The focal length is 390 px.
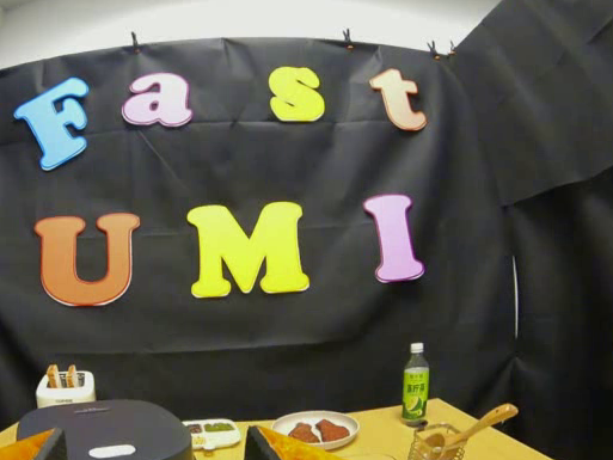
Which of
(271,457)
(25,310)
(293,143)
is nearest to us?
(271,457)

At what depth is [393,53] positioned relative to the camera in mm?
1342

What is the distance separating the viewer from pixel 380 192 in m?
1.215

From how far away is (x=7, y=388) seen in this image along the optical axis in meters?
0.796

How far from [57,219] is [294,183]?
75.4 centimetres

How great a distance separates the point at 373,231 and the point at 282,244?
0.965 ft

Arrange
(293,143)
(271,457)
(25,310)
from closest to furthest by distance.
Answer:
(271,457)
(25,310)
(293,143)

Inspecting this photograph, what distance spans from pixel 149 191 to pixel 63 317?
51.3 centimetres

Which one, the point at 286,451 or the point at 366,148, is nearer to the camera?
the point at 286,451

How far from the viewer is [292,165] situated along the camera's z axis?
1.214 metres

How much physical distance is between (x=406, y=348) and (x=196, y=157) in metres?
0.953

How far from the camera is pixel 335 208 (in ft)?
3.947

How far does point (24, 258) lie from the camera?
0.910m

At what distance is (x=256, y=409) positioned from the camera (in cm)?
103.2

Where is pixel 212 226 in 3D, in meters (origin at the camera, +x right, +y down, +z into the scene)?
(-0.283, -0.013, 1.127)

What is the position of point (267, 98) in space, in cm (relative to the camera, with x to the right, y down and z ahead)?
(-10.5, -51.5, 125.5)

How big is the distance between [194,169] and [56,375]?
803 millimetres

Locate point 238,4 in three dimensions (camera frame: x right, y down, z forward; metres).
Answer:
(-0.198, -1.216, 1.503)

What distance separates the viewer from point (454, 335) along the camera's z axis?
1.048 metres

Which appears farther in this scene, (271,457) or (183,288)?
(183,288)

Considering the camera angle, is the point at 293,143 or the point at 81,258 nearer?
the point at 81,258

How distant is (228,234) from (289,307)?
1.018 feet

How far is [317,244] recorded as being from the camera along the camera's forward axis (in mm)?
1186
